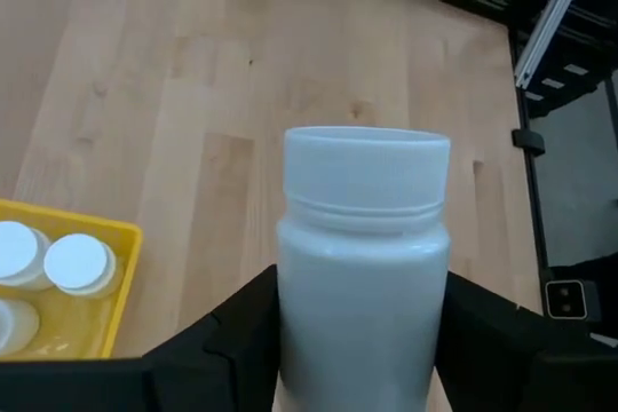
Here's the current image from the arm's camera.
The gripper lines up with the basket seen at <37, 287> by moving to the left.
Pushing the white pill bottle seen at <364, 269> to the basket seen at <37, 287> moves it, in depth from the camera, farther
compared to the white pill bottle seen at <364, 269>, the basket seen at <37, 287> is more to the left in this shot.
